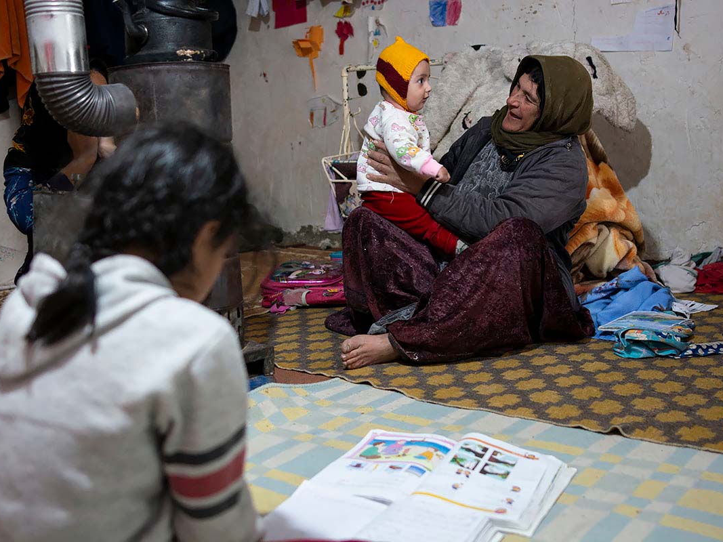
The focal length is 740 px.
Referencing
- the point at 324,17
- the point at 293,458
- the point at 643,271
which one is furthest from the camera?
the point at 324,17

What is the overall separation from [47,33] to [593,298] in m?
2.19

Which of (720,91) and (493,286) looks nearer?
(493,286)

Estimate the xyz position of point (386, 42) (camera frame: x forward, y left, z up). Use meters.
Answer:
(4.44, -0.15, 1.37)

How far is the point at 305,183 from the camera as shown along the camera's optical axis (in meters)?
5.14

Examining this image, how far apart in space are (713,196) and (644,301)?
3.35 ft

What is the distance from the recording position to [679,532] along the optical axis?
4.51 ft

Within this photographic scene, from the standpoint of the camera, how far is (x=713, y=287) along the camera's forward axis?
3303 mm

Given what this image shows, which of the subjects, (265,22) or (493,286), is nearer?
(493,286)

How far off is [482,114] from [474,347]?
144 centimetres

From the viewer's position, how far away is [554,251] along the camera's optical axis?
2.64m

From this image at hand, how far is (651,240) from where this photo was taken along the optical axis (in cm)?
380

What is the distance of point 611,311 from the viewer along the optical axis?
113 inches

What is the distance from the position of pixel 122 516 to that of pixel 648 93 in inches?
136

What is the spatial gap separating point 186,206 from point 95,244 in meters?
0.13

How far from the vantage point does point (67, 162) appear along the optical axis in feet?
8.68

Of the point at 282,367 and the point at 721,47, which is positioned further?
the point at 721,47

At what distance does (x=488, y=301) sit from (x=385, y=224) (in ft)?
1.57

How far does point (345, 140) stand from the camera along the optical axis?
4.22 meters

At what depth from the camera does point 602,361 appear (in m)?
2.41

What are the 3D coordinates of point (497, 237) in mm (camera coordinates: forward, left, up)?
(2401, -438, 108)

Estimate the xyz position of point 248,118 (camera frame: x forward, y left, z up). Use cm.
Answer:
(540, 83, 112)

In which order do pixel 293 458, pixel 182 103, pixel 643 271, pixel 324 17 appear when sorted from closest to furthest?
pixel 293 458
pixel 182 103
pixel 643 271
pixel 324 17
